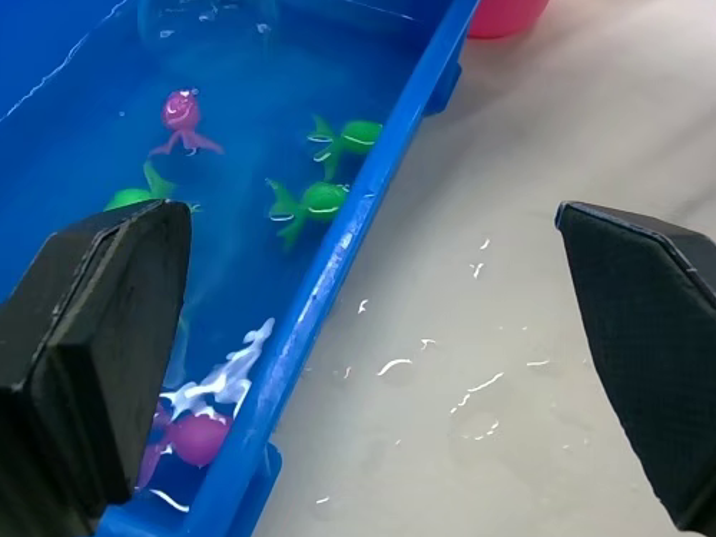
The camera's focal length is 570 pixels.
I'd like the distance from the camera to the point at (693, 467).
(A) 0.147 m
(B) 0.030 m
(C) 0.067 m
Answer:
C
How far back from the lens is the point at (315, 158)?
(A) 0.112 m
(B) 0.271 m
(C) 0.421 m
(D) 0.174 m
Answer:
B
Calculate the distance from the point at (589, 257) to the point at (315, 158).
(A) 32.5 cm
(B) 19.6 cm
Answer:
B
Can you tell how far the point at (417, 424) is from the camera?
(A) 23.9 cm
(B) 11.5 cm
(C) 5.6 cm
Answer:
A
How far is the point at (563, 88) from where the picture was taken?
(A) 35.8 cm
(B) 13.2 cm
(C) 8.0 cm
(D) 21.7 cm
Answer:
A
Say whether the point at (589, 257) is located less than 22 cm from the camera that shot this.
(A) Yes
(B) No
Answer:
A
